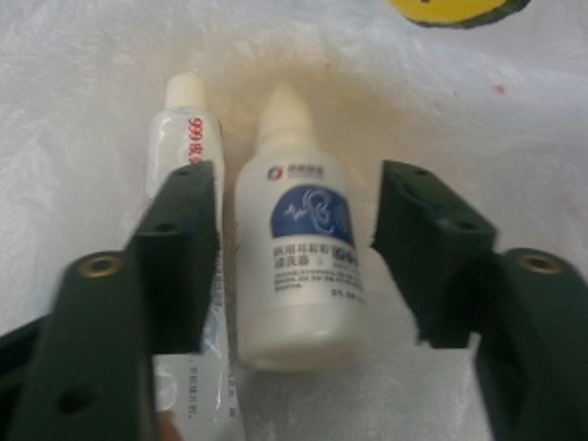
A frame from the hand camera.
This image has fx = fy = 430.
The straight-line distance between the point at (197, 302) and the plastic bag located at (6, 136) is 3.6 inches.
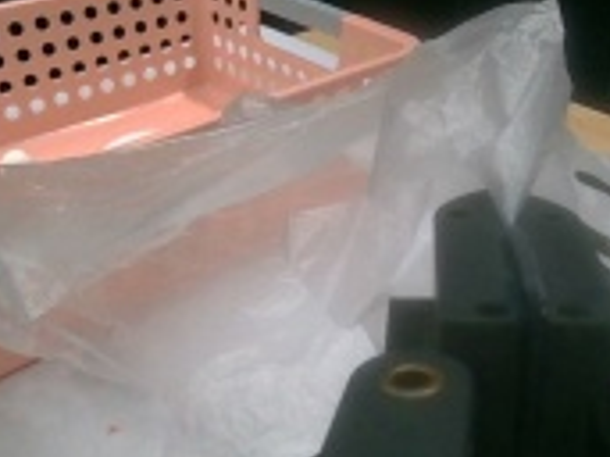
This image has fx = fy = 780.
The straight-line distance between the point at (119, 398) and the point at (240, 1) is 11.4 inches.
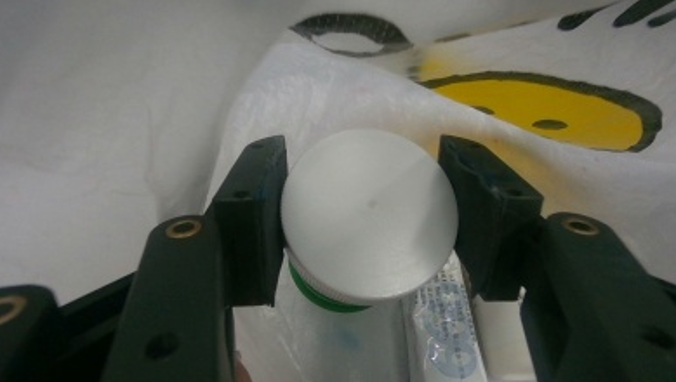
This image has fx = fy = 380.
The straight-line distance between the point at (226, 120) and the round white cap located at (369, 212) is 4.6 inches.
